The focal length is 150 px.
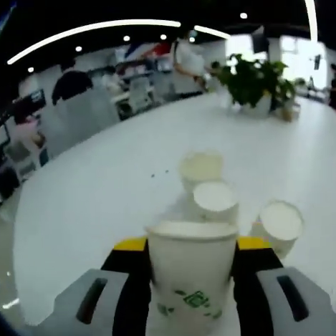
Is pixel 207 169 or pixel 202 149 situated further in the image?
pixel 202 149

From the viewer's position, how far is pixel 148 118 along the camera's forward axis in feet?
2.587

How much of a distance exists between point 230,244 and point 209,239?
16mm

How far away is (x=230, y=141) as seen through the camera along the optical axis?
0.429m

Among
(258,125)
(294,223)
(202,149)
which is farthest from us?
(258,125)

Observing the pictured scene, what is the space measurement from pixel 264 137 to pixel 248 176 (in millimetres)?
228

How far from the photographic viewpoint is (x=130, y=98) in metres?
2.325

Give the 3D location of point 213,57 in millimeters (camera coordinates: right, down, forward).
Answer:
(1640, -4375, 4661)

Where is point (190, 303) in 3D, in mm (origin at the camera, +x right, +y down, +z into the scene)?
(11, 84, 66)

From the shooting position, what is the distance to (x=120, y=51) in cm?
376.0

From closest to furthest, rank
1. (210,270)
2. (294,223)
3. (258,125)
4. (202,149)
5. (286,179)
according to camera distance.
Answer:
(210,270)
(294,223)
(286,179)
(202,149)
(258,125)

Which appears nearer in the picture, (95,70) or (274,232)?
(274,232)

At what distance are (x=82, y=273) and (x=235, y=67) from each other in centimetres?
76.5

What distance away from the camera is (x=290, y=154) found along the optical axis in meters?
0.323

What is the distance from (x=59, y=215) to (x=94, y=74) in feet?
15.958

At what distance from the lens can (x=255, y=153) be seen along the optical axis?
35.5cm

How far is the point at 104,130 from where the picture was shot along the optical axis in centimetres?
79.1

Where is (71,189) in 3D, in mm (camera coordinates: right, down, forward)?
(-281, 59, 377)

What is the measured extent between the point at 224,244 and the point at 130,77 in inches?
209.42

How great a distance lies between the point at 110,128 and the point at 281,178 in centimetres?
81.4

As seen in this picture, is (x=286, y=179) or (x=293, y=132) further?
(x=293, y=132)

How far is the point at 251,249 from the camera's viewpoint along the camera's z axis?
0.075 metres

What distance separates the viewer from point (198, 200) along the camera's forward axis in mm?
163
